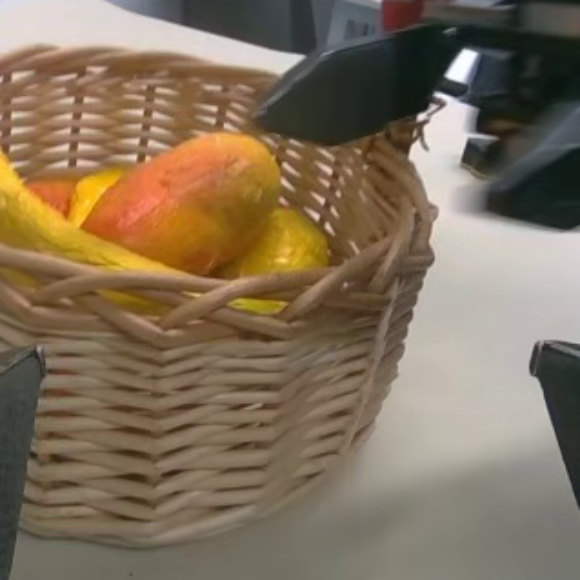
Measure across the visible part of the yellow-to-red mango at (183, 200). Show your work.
Actual size ≈ 4.6 cm
Edges: (156, 159), (224, 262)
Size in pixels = √((224 - 156)² + (262 - 159)²) = 123 px
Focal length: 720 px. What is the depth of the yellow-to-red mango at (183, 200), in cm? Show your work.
Distance from the camera = focal length · actual size / size in pixels = 720 · 4.6 / 123 = 26.9 cm
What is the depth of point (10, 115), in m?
0.303
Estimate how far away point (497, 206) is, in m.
0.135
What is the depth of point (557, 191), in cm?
13.6
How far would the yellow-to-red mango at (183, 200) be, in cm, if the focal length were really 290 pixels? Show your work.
Distance from the camera = focal length · actual size / size in pixels = 290 · 4.6 / 123 = 10.8 cm
